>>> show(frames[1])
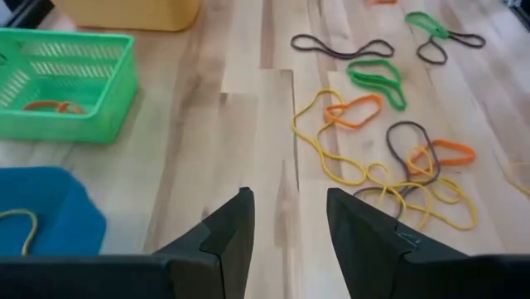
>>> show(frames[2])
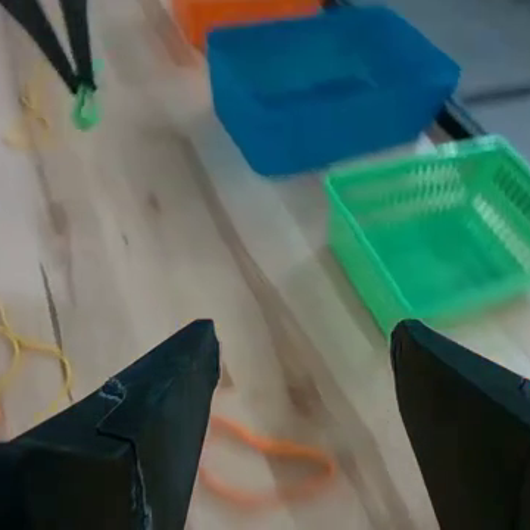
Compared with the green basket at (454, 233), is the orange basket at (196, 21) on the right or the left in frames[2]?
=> left
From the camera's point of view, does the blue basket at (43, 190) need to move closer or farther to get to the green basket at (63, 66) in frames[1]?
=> farther
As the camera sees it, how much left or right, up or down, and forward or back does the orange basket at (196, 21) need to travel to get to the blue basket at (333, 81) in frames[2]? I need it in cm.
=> 13.3 cm to the right, then 5.2 cm down, then 1.6 cm forward
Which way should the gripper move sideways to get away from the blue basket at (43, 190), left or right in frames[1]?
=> right
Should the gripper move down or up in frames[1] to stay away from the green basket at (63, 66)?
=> down
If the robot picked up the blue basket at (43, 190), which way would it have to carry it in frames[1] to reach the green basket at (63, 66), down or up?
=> up
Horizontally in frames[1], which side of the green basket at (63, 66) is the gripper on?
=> right
